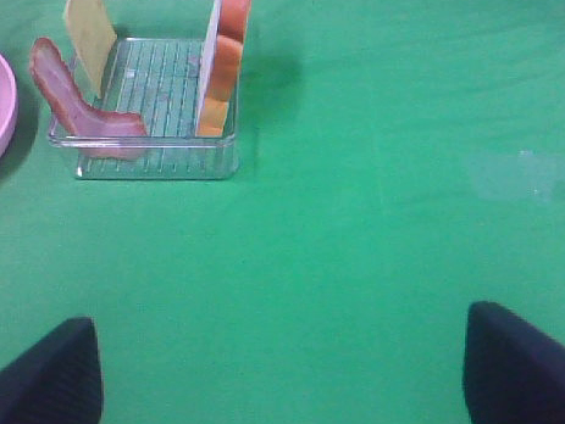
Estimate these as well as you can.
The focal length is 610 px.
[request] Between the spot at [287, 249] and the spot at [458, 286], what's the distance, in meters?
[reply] About 0.12 m.
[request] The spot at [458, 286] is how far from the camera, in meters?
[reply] The depth is 0.41 m.
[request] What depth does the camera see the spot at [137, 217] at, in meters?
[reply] About 0.44 m.
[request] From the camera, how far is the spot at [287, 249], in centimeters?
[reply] 42 cm from the camera.
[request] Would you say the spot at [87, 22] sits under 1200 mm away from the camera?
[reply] Yes.
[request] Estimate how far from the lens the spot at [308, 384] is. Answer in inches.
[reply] Close to 14 in.
